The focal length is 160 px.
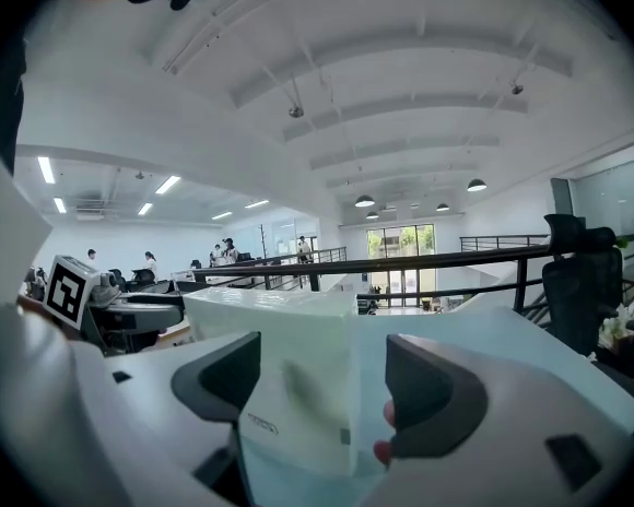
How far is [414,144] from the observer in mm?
3455

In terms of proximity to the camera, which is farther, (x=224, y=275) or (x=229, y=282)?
(x=229, y=282)

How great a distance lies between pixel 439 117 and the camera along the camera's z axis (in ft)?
7.985

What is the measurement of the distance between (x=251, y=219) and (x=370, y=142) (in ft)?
16.468

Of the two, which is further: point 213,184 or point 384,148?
point 384,148

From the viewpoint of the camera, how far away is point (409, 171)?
467.1 cm

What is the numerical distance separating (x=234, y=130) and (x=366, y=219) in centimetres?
568.9

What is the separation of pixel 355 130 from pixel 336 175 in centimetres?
197.2

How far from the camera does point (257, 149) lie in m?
2.816

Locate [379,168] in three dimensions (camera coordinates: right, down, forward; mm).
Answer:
(2054, -2795, 4847)

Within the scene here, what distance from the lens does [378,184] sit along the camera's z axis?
5.714 meters

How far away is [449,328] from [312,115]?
12.430ft

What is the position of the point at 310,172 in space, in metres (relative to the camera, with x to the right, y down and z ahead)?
(-0.195, -2.520, 4.780)

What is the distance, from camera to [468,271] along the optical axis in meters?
5.134

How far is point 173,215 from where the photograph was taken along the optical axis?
4.883 m

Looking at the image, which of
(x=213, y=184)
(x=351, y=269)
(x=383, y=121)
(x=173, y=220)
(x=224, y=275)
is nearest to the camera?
(x=351, y=269)

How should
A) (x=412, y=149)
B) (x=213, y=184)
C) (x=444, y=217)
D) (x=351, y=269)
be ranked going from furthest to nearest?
(x=444, y=217), (x=412, y=149), (x=213, y=184), (x=351, y=269)

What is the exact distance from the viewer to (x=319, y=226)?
5.592 m

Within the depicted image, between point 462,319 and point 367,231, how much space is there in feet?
21.116

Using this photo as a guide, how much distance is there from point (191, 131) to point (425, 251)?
7702 millimetres

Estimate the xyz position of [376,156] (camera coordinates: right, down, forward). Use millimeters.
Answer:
(1625, -2669, 3983)

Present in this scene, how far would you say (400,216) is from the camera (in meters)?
6.126
